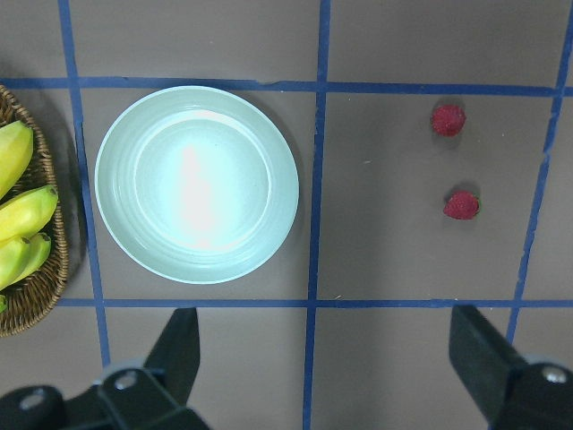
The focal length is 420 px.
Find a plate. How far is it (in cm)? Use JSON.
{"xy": [198, 178], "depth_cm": 42.1}
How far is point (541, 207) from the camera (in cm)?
45.0
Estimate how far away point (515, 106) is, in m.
0.417
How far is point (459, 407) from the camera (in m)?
0.524
